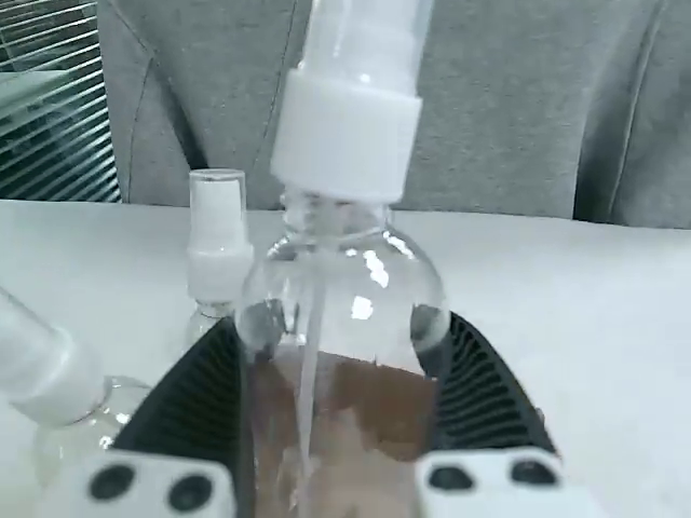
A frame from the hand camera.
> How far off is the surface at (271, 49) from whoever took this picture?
34.0 cm
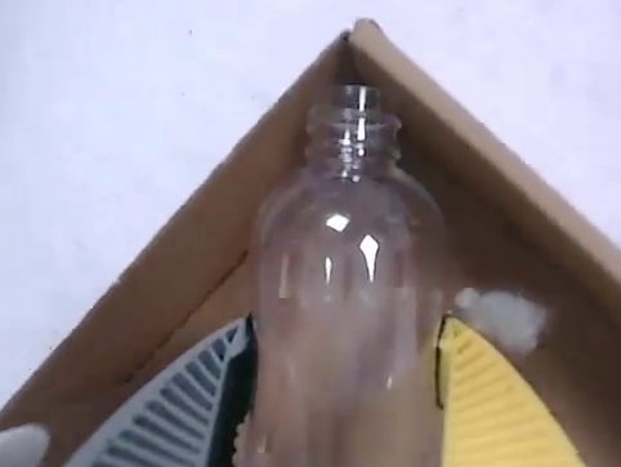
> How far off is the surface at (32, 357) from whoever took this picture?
20.6 cm
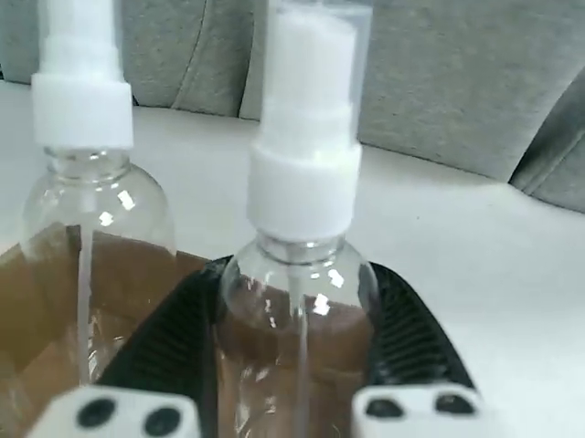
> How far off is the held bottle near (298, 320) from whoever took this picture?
10.0 cm
